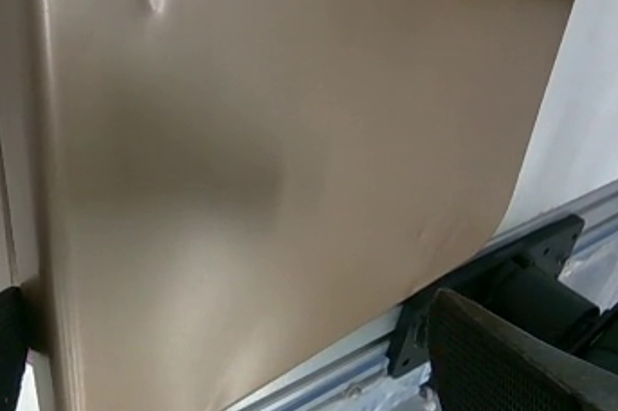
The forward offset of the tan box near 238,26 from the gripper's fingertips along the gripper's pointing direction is 2.7 cm.
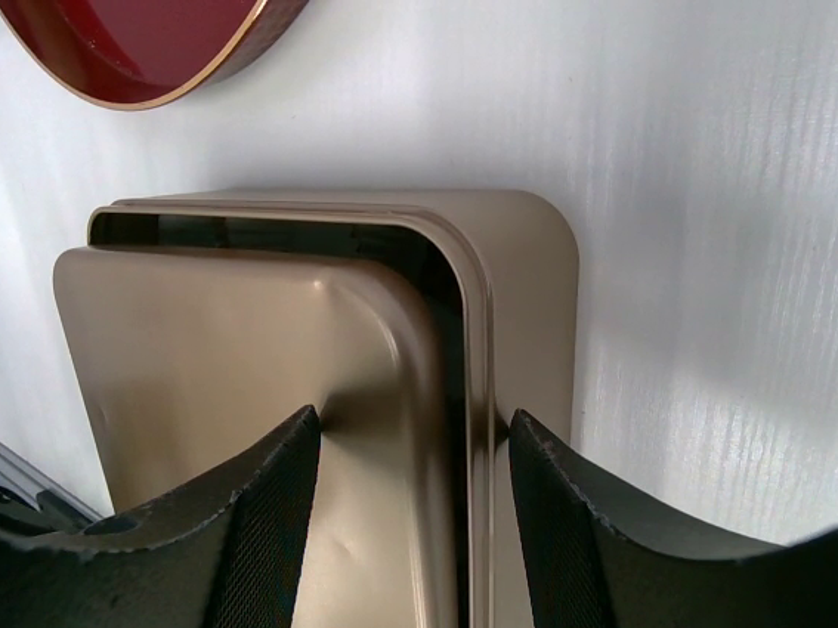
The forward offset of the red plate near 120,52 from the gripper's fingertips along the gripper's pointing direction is 20.2 cm.
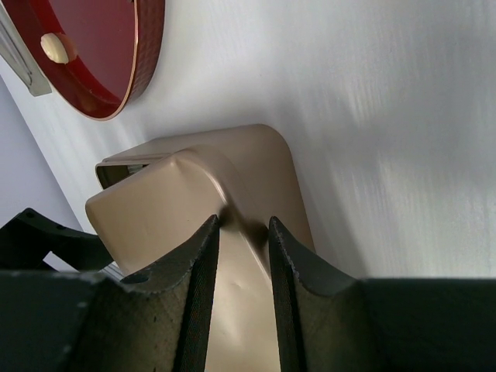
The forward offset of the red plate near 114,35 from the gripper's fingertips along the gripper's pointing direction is 18.7 cm.
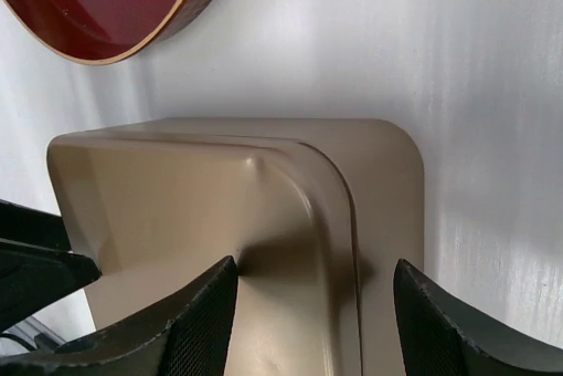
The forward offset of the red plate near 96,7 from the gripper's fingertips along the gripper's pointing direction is 18.7 cm.
